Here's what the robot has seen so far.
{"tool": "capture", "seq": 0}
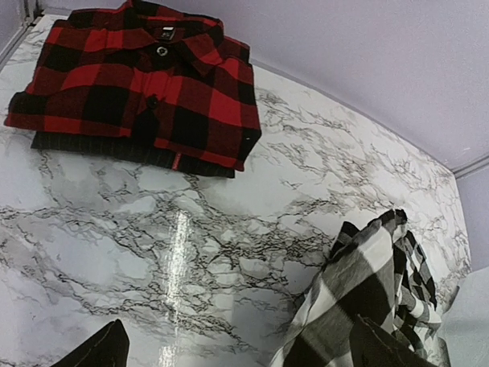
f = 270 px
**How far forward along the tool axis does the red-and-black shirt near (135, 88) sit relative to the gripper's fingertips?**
Estimated 7.4 in.

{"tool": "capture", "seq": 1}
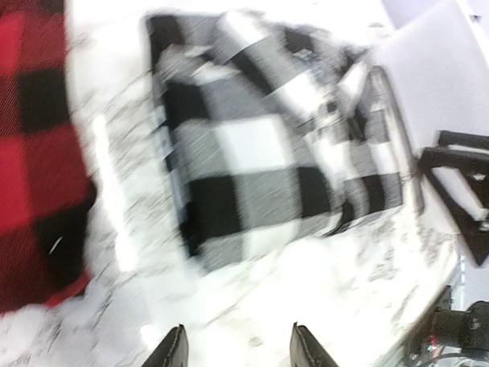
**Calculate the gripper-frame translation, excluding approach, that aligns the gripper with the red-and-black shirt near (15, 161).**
Move the gripper 3.7 in left and 2.5 in up.

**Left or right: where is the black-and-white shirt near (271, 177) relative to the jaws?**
Right.

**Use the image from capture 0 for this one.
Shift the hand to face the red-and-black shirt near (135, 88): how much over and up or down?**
The move is 3.8 in left and 3.4 in up.

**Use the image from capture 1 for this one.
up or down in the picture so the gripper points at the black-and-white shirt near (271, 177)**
Up, in the image.

